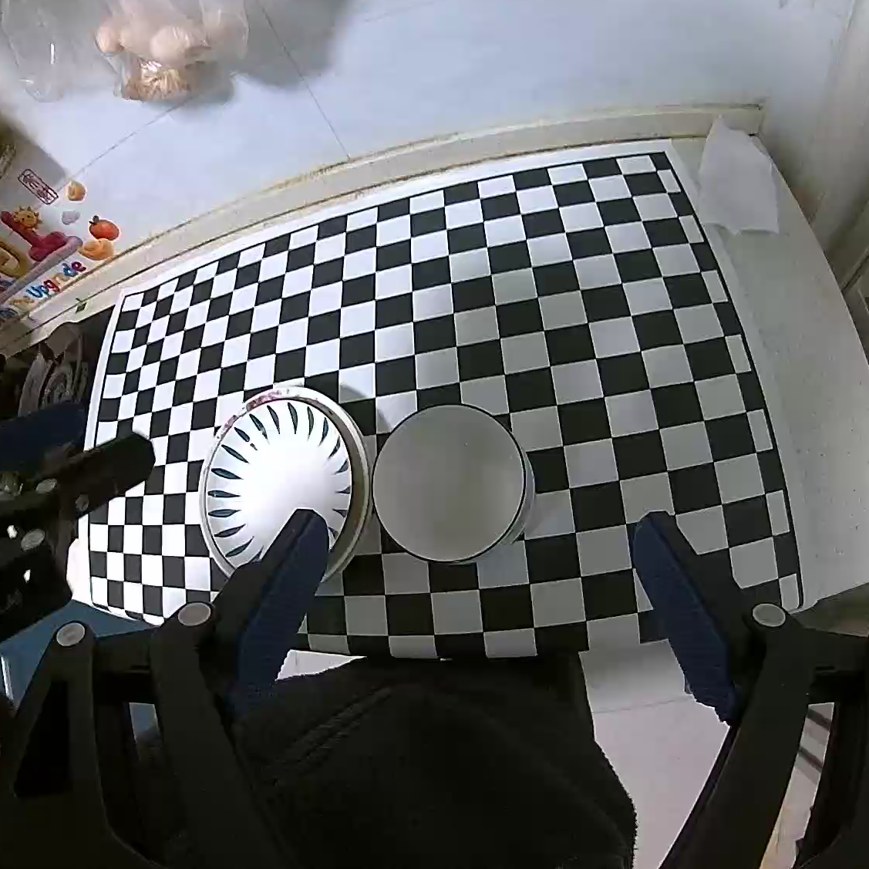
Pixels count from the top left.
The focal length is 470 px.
<question>Do you think the folded white paper or the plain bowl is closer to the camera? Answer in a sentence.</question>
<answer>Of the two, the folded white paper and the plain bowl, the one nearest the camera is the plain bowl.</answer>
<question>Find the true width of the plain bowl. [centimetres] Tell me briefly.</question>
<answer>The plain bowl is roughly 10.7cm across.</answer>
<question>How far would I have to move to get from the folded white paper seen at (741,191) to the plain bowl seen at (449,492) in a straight line, in centimetres? Answer in a sentence.</question>
<answer>The straight-line distance between the folded white paper and the plain bowl is 41.2cm.</answer>
<question>Say how far the black-and-white chequered mat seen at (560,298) is from the plate seen at (277,475). [centimetres] Answer in a sentence.</question>
<answer>The actual distance between the black-and-white chequered mat and the plate is close to 31.3cm.</answer>
